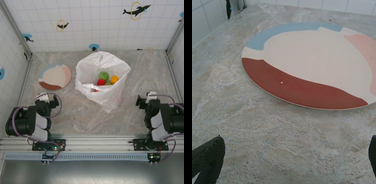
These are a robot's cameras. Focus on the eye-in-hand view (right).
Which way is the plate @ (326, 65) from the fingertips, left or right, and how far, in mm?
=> Right by 47 mm.
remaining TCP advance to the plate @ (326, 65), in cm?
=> 16.1 cm.
